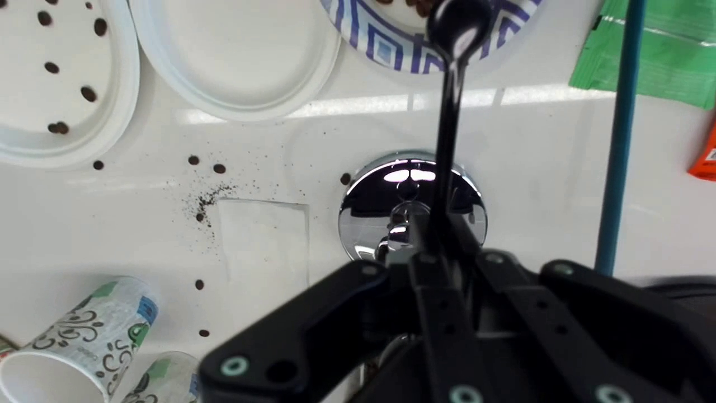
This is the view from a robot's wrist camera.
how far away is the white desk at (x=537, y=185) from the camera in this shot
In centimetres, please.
That's 34.2 centimetres.
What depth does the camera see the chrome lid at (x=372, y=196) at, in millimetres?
Maybe 345 millimetres.
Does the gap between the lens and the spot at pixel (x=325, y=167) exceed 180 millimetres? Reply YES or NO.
YES
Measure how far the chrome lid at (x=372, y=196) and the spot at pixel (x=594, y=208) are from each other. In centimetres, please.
I'd say 18.8 centimetres.
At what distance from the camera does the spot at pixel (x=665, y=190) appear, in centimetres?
33.5 centimetres from the camera.
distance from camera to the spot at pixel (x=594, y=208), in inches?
Around 13.7 inches.
